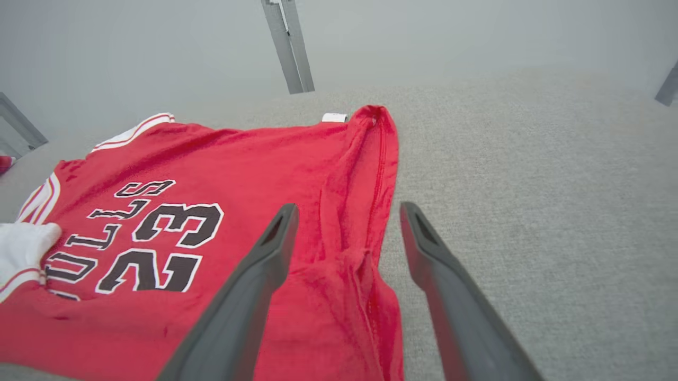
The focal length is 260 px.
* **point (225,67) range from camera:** 0.70 metres
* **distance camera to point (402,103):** 0.32 metres
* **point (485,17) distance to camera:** 0.57 metres
